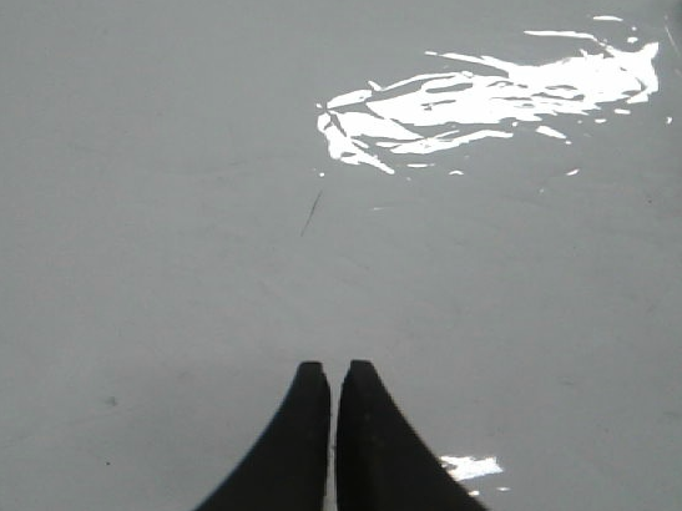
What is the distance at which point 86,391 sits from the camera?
0.190 m

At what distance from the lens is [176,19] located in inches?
9.01

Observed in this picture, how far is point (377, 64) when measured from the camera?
0.220 meters

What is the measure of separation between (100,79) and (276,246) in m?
0.093

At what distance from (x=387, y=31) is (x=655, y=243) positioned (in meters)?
0.117

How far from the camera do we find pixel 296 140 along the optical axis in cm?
21.3

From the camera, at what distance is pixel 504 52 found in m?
0.220

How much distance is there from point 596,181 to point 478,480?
10.3 centimetres

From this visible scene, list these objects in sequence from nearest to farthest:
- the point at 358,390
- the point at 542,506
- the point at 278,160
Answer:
the point at 358,390, the point at 542,506, the point at 278,160

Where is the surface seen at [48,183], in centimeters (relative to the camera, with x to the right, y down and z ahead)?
(-10.1, -2.5, 21.2)

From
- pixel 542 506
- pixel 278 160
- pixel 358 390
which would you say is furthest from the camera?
pixel 278 160

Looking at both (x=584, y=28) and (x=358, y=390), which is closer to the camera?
(x=358, y=390)

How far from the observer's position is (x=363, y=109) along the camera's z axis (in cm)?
21.6

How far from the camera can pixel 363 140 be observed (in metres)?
0.212

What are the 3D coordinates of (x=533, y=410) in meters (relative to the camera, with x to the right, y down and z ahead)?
(0.055, 0.044, 0.180)

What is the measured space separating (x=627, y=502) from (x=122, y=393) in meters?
0.147

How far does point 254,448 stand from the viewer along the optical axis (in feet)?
0.274

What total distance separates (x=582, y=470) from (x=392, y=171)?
0.106 metres

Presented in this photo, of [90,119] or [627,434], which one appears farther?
[90,119]

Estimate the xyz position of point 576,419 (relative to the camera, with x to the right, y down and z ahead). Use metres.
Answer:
(0.067, 0.046, 0.179)

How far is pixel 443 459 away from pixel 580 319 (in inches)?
2.31

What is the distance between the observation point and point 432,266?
19.7 centimetres

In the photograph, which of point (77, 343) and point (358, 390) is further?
point (77, 343)
